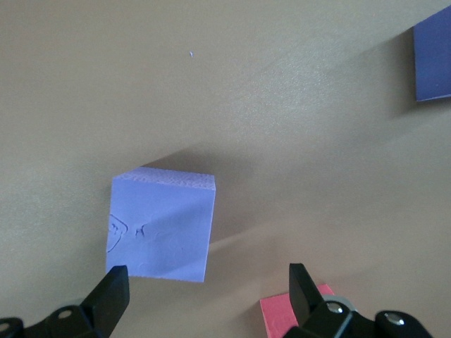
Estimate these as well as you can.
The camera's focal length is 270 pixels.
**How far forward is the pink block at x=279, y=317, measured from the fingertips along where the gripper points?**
3.6 centimetres or so.

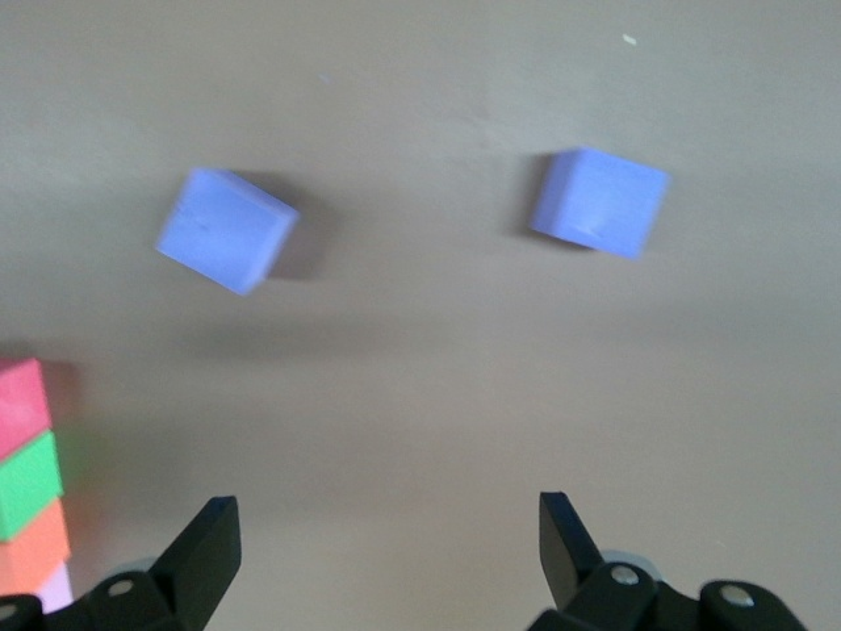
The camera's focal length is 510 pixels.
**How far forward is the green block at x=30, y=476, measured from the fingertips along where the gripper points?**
22.6 centimetres or so.

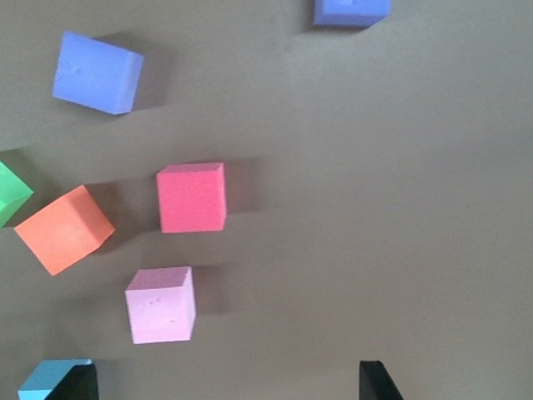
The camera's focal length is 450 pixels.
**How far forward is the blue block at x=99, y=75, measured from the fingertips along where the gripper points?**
26.0 centimetres or so.

